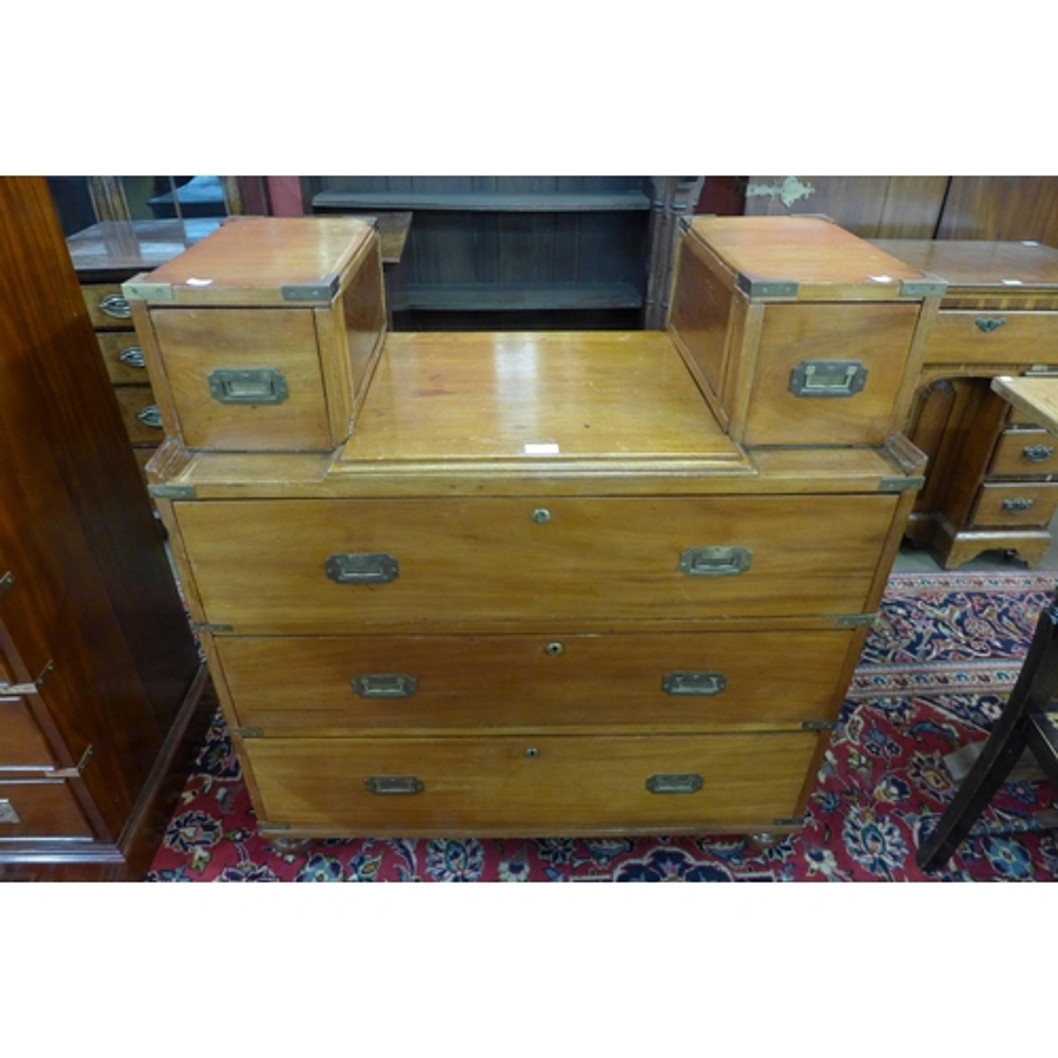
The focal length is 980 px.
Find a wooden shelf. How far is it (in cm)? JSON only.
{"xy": [479, 199], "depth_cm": 254.7}
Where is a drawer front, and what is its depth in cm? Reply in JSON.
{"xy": [525, 559], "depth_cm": 124.2}
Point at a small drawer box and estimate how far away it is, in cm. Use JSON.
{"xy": [796, 329], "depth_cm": 116.0}
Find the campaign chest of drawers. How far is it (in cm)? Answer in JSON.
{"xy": [542, 587], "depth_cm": 126.7}
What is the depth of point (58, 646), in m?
1.330
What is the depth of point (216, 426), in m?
1.195
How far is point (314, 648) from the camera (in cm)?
131.4
